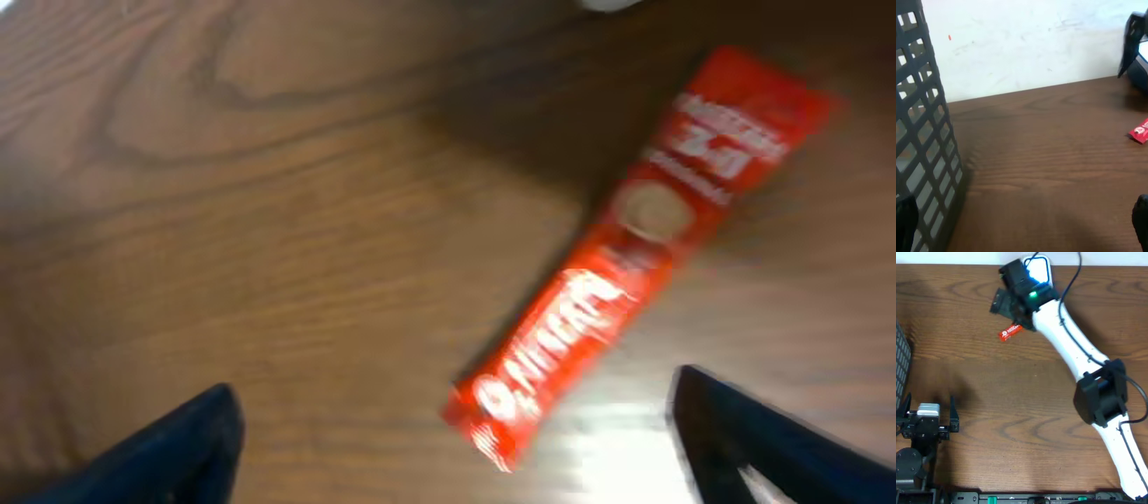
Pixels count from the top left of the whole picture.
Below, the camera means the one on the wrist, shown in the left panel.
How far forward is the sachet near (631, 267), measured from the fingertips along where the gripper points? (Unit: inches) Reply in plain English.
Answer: Looks like 2.5 inches.
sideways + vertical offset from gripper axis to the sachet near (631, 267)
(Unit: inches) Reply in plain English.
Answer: You'd go 2.4 inches to the right and 0.2 inches up.
